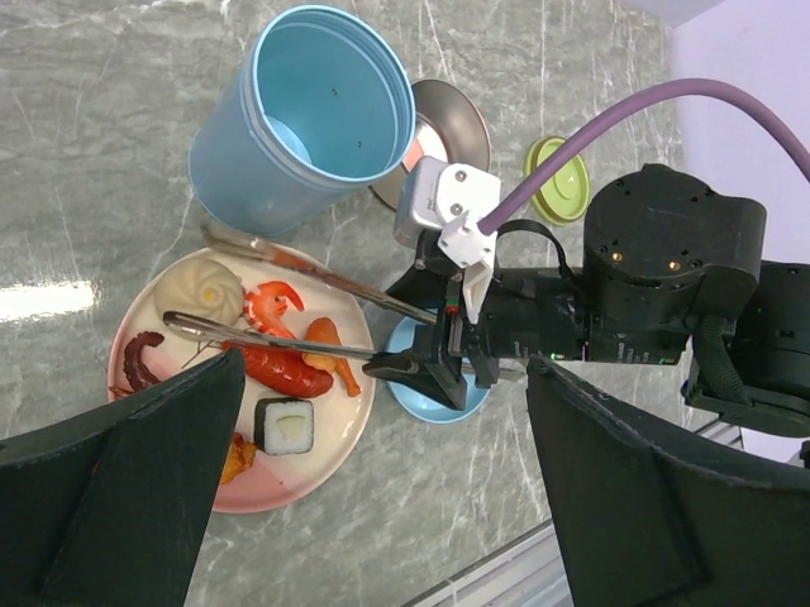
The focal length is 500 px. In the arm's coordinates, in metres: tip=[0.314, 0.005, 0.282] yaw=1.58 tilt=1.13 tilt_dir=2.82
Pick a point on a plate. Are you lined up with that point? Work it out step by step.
Plate: pixel (276, 481)
Where the gripper would land if lowered vertically: (192, 372)
Gap right in the picture ≈ 0.068 m
Gap up in the picture ≈ -0.085 m
Picture right, in the arm's axes = (cos(yaw), sin(yaw)) = (cos(1.58), sin(1.58)) = (-0.009, 1.000)
Picture up, in the arm's axes = (-sin(yaw), cos(yaw)) = (-1.000, -0.009)
Move = gap right · picture right + gap up · picture up = 0.068 · (-0.009, 1.000) + (-0.085) · (-1.000, -0.009) = (0.084, 0.069) m
New position = tip + move = (0.314, 0.005) + (0.084, 0.069) = (0.398, 0.074) m
Distance to move = √(0.084² + 0.069²) = 0.109 m
Lined up (within 0.02 m)? 0.109 ≥ 0.02, so no
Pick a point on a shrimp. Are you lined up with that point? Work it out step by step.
Shrimp: pixel (266, 302)
Where the gripper would land if lowered vertically: (192, 372)
Gap right in the picture ≈ 0.048 m
Gap up in the picture ≈ 0.056 m
Picture right, in the arm's axes = (cos(yaw), sin(yaw)) = (cos(1.58), sin(1.58)) = (-0.009, 1.000)
Picture up, in the arm's axes = (-sin(yaw), cos(yaw)) = (-1.000, -0.009)
Move = gap right · picture right + gap up · picture up = 0.048 · (-0.009, 1.000) + 0.056 · (-1.000, -0.009) = (-0.056, 0.047) m
New position = tip + move = (0.314, 0.005) + (-0.056, 0.047) = (0.258, 0.052) m
Distance to move = √((-0.056)² + 0.047²) = 0.073 m
Lined up (within 0.02 m)? 0.073 ≥ 0.02, so no
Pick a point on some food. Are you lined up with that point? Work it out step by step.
Food: pixel (282, 420)
Where the gripper would land if lowered vertically: (192, 372)
Gap right in the picture ≈ 0.062 m
Gap up in the picture ≈ -0.035 m
Picture right, in the arm's axes = (cos(yaw), sin(yaw)) = (cos(1.58), sin(1.58)) = (-0.009, 1.000)
Picture up, in the arm's axes = (-sin(yaw), cos(yaw)) = (-1.000, -0.009)
Move = gap right · picture right + gap up · picture up = 0.062 · (-0.009, 1.000) + (-0.035) · (-1.000, -0.009) = (0.034, 0.062) m
New position = tip + move = (0.314, 0.005) + (0.034, 0.062) = (0.348, 0.067) m
Distance to move = √(0.034² + 0.062²) = 0.071 m
Lined up (within 0.02 m)? 0.071 ≥ 0.02, so no
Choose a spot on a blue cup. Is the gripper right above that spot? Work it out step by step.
Blue cup: pixel (313, 123)
Where the gripper would land if lowered vertically: (192, 372)
Gap right in the picture ≈ 0.068 m
Gap up in the picture ≈ 0.200 m
Picture right, in the arm's axes = (cos(yaw), sin(yaw)) = (cos(1.58), sin(1.58)) = (-0.009, 1.000)
Picture up, in the arm's axes = (-sin(yaw), cos(yaw)) = (-1.000, -0.009)
Move = gap right · picture right + gap up · picture up = 0.068 · (-0.009, 1.000) + 0.200 · (-1.000, -0.009) = (-0.201, 0.066) m
New position = tip + move = (0.314, 0.005) + (-0.201, 0.066) = (0.113, 0.071) m
Distance to move = √((-0.201)² + 0.066²) = 0.212 m
Lined up (within 0.02 m)? 0.212 ≥ 0.02, so no
